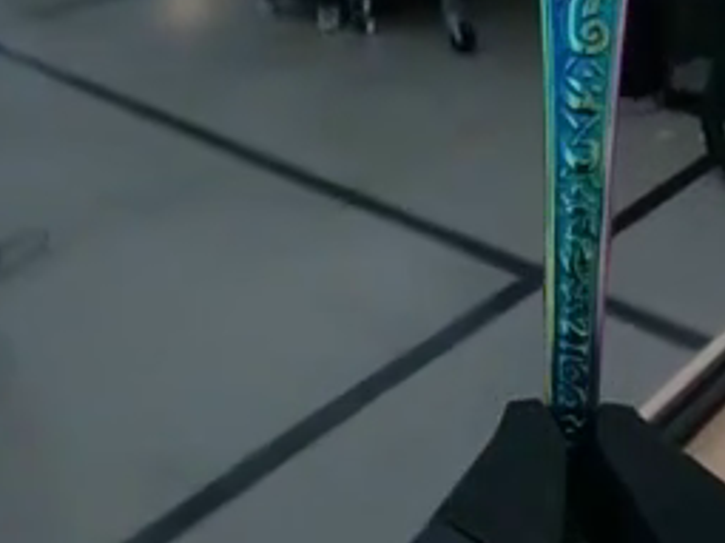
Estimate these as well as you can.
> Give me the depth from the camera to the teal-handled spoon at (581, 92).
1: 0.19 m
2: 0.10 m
2
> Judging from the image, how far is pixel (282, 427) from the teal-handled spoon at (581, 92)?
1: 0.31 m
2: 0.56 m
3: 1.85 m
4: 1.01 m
3
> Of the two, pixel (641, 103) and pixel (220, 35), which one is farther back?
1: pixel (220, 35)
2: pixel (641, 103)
1
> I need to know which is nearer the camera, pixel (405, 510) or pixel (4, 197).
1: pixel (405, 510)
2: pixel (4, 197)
1
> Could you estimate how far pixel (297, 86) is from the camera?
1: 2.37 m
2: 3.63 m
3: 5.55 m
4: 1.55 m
2
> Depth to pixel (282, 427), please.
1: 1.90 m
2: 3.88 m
1
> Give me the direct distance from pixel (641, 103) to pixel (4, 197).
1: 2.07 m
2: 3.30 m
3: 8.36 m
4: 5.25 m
1
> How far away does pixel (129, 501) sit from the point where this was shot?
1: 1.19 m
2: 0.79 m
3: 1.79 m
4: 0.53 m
3
